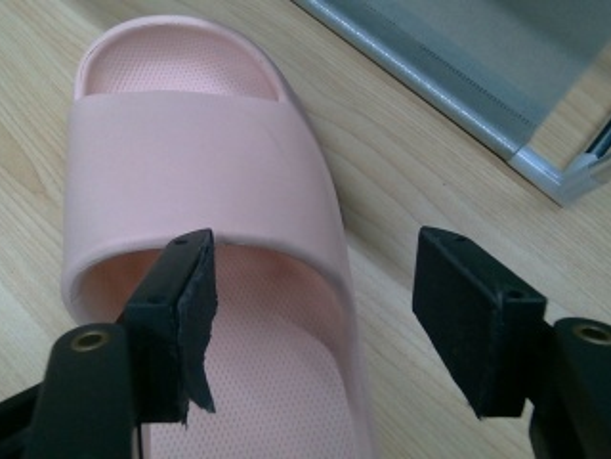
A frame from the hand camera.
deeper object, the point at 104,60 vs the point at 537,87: the point at 537,87
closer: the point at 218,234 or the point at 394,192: the point at 218,234
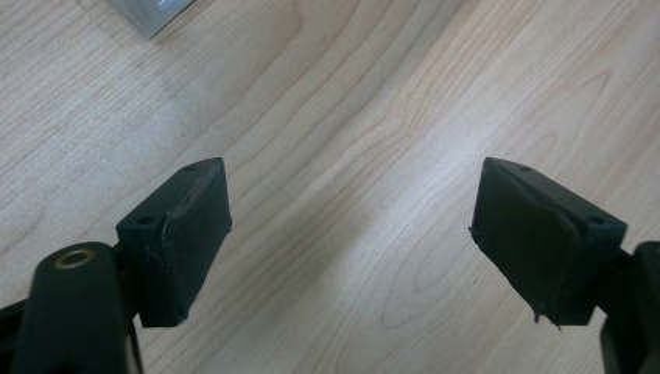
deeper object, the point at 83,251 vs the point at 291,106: the point at 291,106
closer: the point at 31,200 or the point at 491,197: the point at 491,197
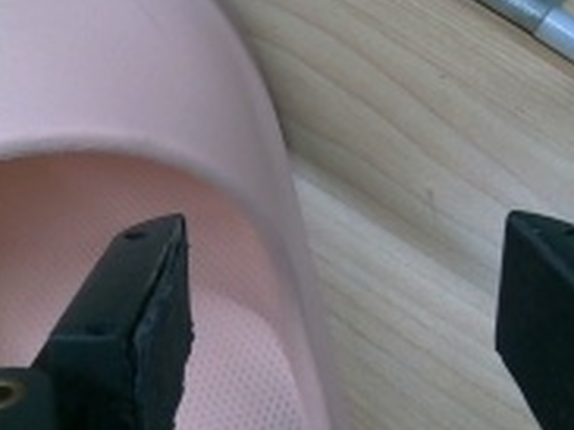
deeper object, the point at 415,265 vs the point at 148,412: the point at 415,265
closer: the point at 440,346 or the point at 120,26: the point at 120,26
